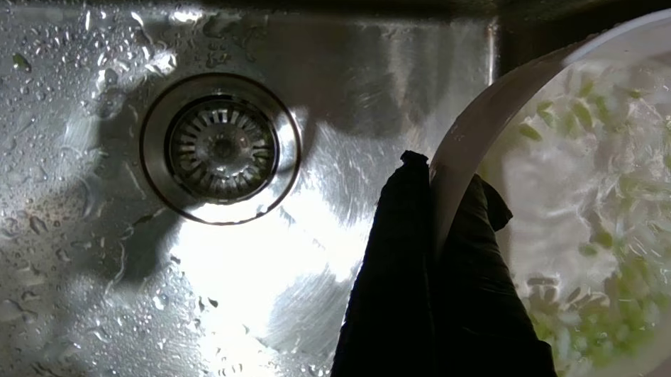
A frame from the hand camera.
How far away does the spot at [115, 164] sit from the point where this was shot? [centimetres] 35.3 centimetres or so.
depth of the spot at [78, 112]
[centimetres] 34.1 centimetres.
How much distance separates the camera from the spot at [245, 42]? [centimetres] Roughly 35.7 centimetres.
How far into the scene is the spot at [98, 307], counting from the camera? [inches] 14.6 inches, roughly.
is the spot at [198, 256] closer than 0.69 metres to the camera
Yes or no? yes
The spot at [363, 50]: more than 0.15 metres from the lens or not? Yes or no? yes
